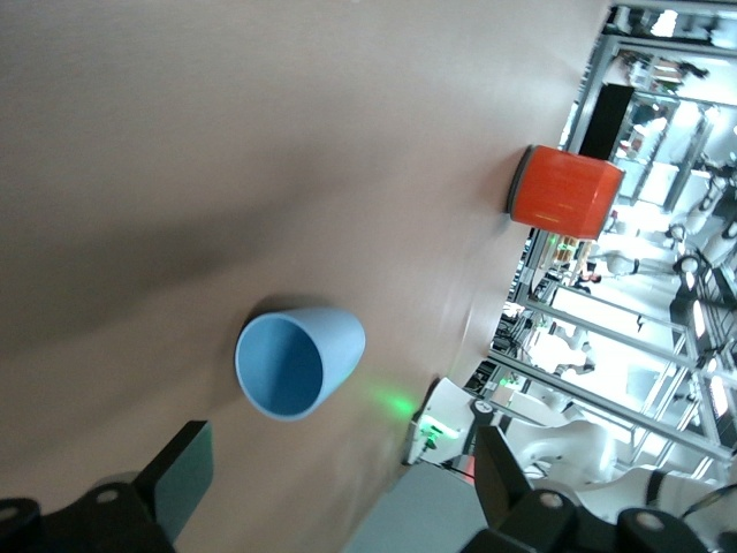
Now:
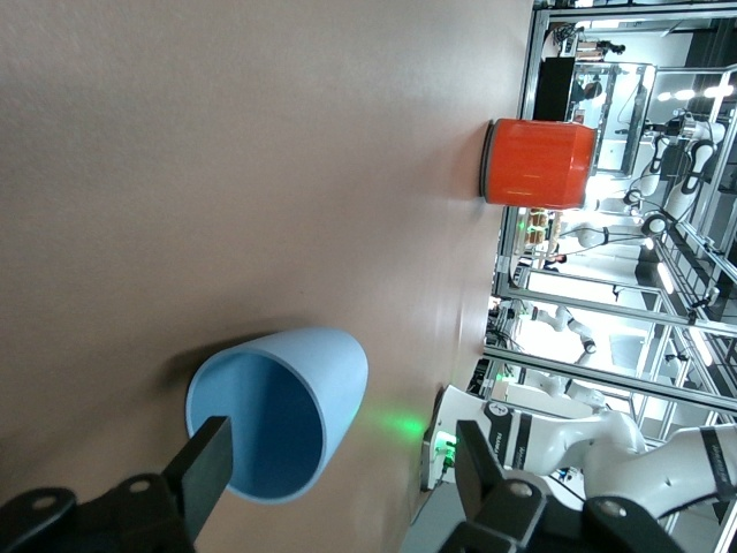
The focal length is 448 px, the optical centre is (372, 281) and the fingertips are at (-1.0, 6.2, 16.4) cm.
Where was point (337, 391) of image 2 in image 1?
[337, 355]
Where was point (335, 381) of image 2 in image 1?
[337, 348]
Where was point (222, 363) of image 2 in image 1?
[262, 322]
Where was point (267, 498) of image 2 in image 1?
[274, 413]
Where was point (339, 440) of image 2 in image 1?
[332, 390]
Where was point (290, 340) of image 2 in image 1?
[310, 313]
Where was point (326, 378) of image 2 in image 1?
[330, 344]
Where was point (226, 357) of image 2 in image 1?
[266, 319]
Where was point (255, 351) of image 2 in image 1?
[285, 318]
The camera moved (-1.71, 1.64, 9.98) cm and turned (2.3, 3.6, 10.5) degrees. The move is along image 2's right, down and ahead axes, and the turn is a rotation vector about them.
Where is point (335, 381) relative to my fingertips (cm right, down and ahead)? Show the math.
Match in image 1: (337, 348)
Lens distortion: small
Without the rotation = (337, 348) rotated by (-2.3, -3.6, -10.5) degrees = (323, 375)
Disparity in x = 323 - 335 = -12 px
Pixels from centre = 323 - 372 = -49 px
Depth = (focal length * move right - pixels from centre * move ahead) / disparity = (448 * (-1.71) - (-49) * 9.98) / (-12) = (-766.08 - (-489.02)) / (-12) = -277.06 / (-12) = 23.1 cm
Right of the camera = (x - centre x) * depth / focal length = (335 - 372) * 23.1 / 448 = -1.9 cm
Down from the camera = (y - centre y) * depth / focal length = (381 - 281) * 23.1 / 448 = 5.2 cm
From the fingertips = (right, down, depth) - fingertips = (-1.9, 5.2, 23.1) - (-1.0, 6.2, 16.4) = (-0.9, -1.0, 6.7) cm
Would the fingertips close on that exact spot? no
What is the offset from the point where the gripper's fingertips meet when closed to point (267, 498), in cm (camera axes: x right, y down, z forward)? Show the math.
Match in image 1: (274, 413)
Lens distortion: small
Without the rotation = (274, 413) rotated by (-2.3, -3.6, -10.5) degrees = (271, 454)
Disparity in y = 454 - 498 = -44 px
Pixels from centre = 454 - 281 = 173 px
Depth = (focal length * move down - pixels from centre * move ahead) / disparity = (448 * 1.64 - 173 * 9.98) / (-44) = (734.72 - 1726.54) / (-44) = -991.82 / (-44) = 22.5 cm
Right of the camera = (x - centre x) * depth / focal length = (267 - 372) * 22.5 / 448 = -5.3 cm
Down from the camera = (y - centre y) * depth / focal length = (498 - 281) * 22.5 / 448 = 10.9 cm
From the fingertips = (right, down, depth) - fingertips = (-5.3, 10.9, 22.5) - (-1.0, 6.2, 16.4) = (-4.3, 4.7, 6.1) cm
Would the fingertips close on that exact spot? no
